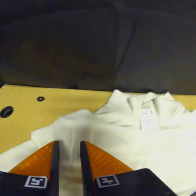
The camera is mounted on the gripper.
> What's the 3D distance the small white tag at x=148, y=119 to the spot at x=6, y=126?
~36.6 centimetres
> How far away does the small white tag at x=148, y=119 sit from the point where this was shot?
~28.7 centimetres
> Please give distance of the spot at x=157, y=156 from the spot at x=155, y=109.
~13.5 centimetres
> Of the spot at x=21, y=13 and the spot at x=57, y=40, which lies nearer to the camera?
the spot at x=21, y=13
